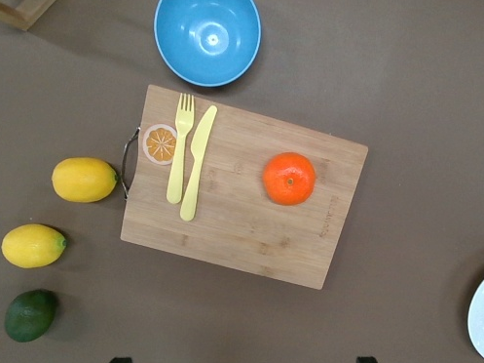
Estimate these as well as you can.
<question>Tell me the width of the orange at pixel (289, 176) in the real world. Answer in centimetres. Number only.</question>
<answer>7.1</answer>
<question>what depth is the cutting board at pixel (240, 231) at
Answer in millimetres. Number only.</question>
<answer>588</answer>
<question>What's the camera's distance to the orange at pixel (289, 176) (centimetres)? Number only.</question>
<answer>50.7</answer>
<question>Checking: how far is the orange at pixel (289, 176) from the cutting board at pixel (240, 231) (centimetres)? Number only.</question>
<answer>13.3</answer>
